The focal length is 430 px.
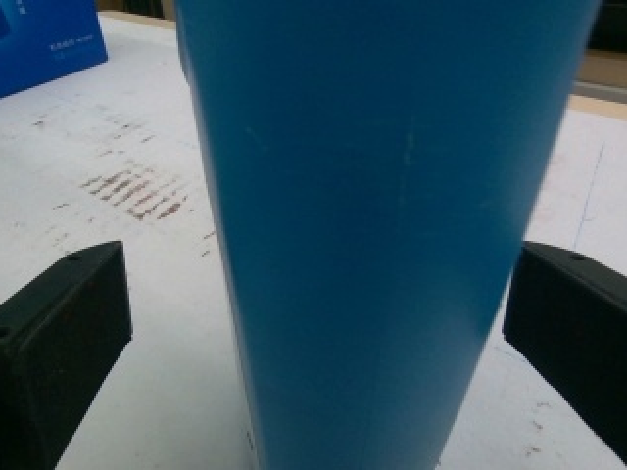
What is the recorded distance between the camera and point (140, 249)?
0.211 metres

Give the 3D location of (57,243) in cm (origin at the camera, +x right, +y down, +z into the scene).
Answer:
(-13.5, 0.5, 21.3)

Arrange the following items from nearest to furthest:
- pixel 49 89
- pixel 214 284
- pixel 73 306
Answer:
pixel 73 306, pixel 214 284, pixel 49 89

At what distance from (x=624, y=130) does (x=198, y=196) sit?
0.297 meters

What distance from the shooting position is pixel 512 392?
15.8 cm

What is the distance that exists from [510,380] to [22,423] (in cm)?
15.6

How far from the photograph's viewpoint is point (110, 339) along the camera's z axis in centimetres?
8.3

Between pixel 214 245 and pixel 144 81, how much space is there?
26.2 centimetres

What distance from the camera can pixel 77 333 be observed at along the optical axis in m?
0.071

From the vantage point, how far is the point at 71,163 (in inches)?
10.84

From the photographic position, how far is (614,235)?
0.228 meters

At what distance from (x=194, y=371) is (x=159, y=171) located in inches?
6.08

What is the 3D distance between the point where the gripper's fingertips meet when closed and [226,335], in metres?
0.077

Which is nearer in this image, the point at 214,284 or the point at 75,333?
the point at 75,333

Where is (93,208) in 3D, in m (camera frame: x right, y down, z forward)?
(-0.129, -0.015, 0.237)

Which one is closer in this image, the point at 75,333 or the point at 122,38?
the point at 75,333

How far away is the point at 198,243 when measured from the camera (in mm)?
215

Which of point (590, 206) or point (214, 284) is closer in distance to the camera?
point (214, 284)

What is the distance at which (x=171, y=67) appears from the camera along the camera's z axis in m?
0.425

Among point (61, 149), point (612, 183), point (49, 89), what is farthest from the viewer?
point (49, 89)

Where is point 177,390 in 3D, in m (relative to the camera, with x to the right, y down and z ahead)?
(-0.051, 0.058, 0.153)

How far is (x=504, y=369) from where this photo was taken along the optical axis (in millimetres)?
165

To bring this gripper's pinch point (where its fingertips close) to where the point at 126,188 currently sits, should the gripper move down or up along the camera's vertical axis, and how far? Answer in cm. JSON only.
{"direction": "up", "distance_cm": 3.7}

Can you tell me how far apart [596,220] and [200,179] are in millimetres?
223

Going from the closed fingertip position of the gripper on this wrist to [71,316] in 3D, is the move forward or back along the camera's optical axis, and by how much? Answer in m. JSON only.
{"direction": "back", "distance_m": 0.044}

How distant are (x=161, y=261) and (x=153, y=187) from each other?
0.227ft

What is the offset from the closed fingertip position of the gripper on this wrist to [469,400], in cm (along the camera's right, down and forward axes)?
(5.6, 5.0, 4.3)
